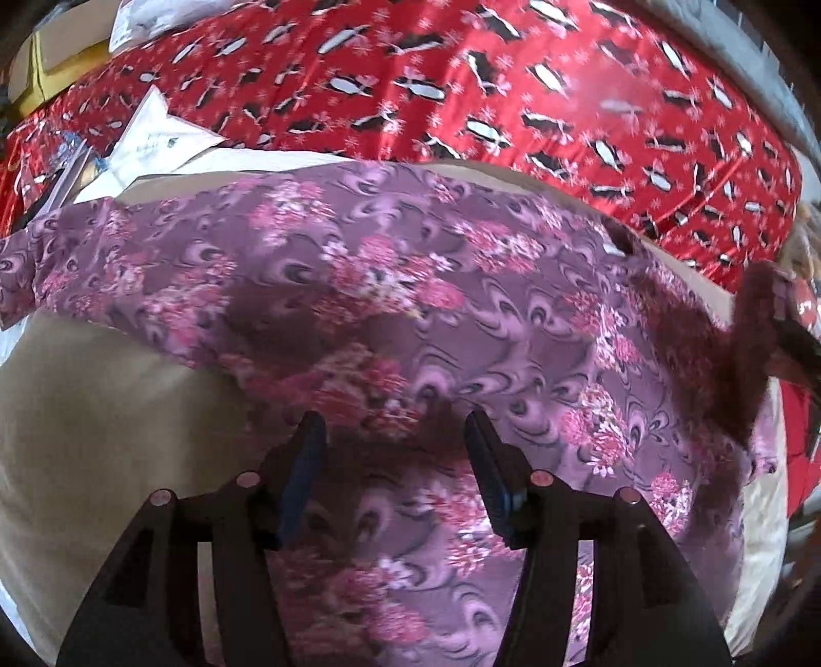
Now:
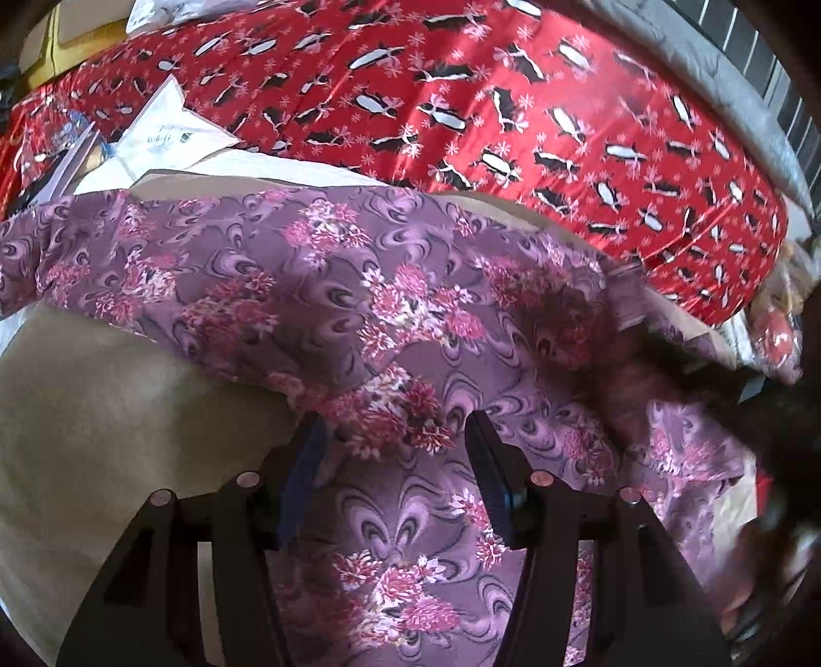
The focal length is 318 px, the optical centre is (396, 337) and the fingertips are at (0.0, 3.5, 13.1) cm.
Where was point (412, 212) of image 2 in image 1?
[384, 183]
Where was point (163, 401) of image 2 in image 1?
[132, 391]
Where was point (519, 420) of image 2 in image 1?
[506, 400]
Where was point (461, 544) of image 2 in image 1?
[428, 545]
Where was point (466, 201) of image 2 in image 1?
[446, 168]
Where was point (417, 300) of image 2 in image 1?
[384, 270]
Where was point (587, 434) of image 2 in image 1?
[591, 415]
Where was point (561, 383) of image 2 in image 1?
[559, 356]
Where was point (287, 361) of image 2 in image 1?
[240, 342]
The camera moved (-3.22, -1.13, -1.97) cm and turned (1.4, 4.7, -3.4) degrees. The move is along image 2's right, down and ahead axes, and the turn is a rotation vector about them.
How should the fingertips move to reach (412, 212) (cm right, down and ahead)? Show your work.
In image 1: (384, 183)
Lens distortion: small
Without the rotation = (384, 183) rotated by (-1.4, -4.7, 3.4) degrees = (367, 190)
Disparity in x = 367 − 412 = -45 px
Pixels from centre = 367 − 396 = -29 px
Depth = (focal length × move right − pixels from centre × move ahead) ÷ disparity = (318 × (-3.22) − (-29) × (-1.97)) ÷ (-45) = (-1023.96 − 57.13) ÷ (-45) = -1081.09 ÷ (-45) = 24.0 cm
Right of the camera ≈ 1.3 cm
Down from the camera ≈ -10.0 cm
Offset = (right, down, depth) − fingertips = (1.3, -10.0, 24.0) − (0.0, 3.5, 13.1) = (1.3, -13.5, 10.9) cm
Is that point where the fingertips would close? no
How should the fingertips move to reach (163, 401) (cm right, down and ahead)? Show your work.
In image 1: (132, 391)
Lens distortion: too large to triangulate
Estimated depth ≈ 13.8 cm
Right of the camera ≈ -12.8 cm
Down from the camera ≈ 3.6 cm
Offset = (right, down, depth) − fingertips = (-12.8, 3.6, 13.8) − (0.0, 3.5, 13.1) = (-12.8, 0.1, 0.7) cm
Is that point where the fingertips would close? no
